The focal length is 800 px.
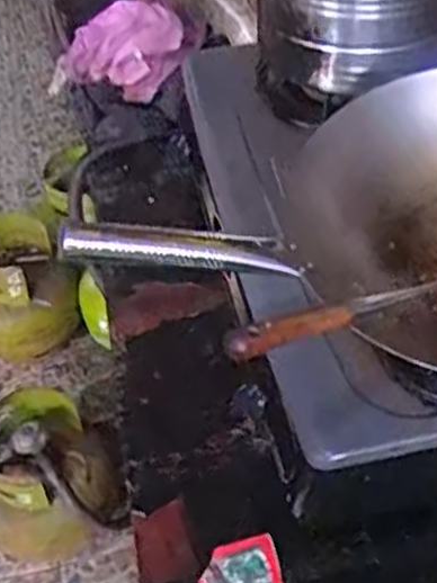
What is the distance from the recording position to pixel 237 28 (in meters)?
1.358

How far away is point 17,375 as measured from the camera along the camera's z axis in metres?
1.785

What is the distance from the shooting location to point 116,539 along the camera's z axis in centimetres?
148.9

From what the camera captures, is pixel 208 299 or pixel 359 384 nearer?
pixel 359 384

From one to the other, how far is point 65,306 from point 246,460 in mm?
951

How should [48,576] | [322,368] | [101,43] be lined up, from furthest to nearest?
[48,576] → [101,43] → [322,368]

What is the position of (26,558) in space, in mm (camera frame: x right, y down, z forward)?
(-351, 489, 1481)

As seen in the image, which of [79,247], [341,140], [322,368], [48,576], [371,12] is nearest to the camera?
[79,247]

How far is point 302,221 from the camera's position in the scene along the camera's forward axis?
0.827m

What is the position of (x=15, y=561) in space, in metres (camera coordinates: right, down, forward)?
(-0.371, 0.493, 1.481)

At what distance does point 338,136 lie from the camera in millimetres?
840

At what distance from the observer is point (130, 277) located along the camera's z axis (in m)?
1.080

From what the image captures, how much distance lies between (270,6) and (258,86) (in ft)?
0.344

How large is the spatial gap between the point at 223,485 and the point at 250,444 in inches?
2.19

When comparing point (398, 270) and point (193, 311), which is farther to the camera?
point (193, 311)

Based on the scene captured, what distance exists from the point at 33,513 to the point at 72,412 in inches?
7.24

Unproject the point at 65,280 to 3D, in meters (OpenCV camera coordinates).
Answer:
(-0.316, -0.022, 1.673)

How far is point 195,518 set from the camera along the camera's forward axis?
0.816 m

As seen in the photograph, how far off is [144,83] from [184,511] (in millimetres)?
717

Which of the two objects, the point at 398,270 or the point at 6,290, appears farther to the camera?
the point at 6,290

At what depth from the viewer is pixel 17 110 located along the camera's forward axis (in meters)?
2.625

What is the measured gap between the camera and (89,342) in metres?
1.799

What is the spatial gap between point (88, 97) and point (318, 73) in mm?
501
